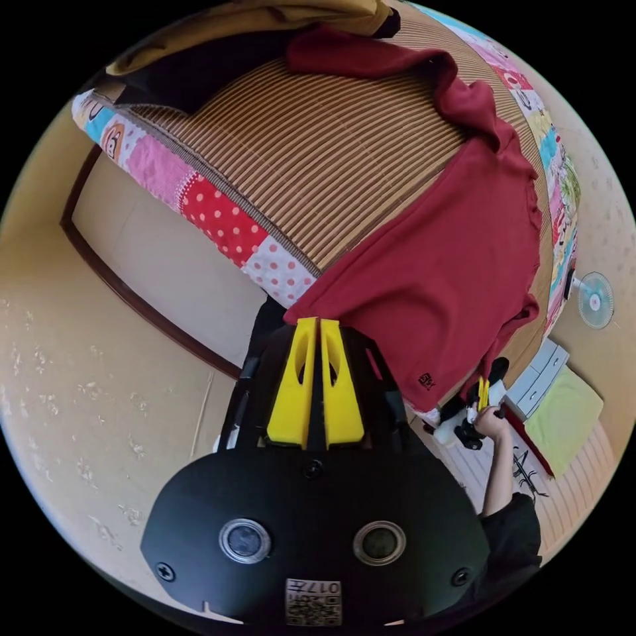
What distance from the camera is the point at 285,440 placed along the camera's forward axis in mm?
60

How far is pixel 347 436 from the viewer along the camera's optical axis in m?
0.061

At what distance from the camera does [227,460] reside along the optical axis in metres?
0.046

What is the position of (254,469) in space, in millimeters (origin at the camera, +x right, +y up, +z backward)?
(-20, -44, -45)

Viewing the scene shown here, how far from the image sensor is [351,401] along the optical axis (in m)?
0.073

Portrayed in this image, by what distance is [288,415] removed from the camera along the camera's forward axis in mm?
67

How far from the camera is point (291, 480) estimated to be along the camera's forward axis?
4.3 cm

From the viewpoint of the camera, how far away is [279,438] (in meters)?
0.060

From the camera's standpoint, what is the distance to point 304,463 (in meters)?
0.048

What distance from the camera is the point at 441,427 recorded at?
584 millimetres
